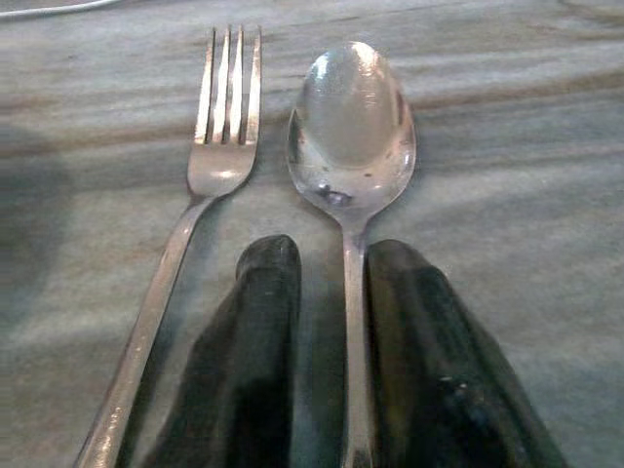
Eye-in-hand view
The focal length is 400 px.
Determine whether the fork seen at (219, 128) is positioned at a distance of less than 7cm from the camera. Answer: No.
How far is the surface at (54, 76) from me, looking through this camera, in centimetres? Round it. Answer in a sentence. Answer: The depth of the surface at (54, 76) is 19cm.
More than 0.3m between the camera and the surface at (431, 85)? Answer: No.
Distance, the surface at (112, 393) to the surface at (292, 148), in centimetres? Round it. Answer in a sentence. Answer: From the surface at (112, 393) to the surface at (292, 148) it is 9cm.
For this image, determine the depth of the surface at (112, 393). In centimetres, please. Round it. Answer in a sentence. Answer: In camera coordinates, the surface at (112, 393) has a depth of 9cm.
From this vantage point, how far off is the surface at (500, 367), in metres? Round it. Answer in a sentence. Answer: From the lens, the surface at (500, 367) is about 0.06m away.
